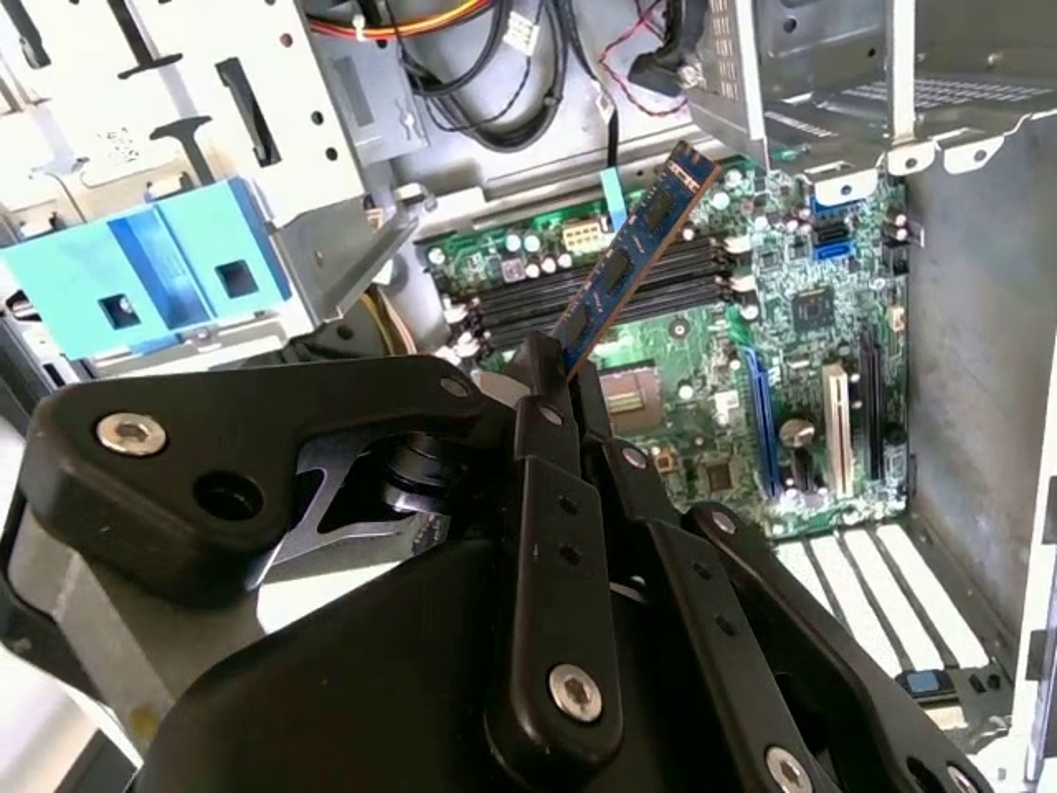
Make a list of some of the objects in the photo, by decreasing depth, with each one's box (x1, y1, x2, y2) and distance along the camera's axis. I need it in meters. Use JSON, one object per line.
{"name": "green computer motherboard", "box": [421, 160, 913, 537], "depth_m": 0.367}
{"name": "black cable", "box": [401, 0, 512, 97], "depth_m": 0.302}
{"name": "light blue plastic bracket", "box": [0, 178, 291, 359], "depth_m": 0.206}

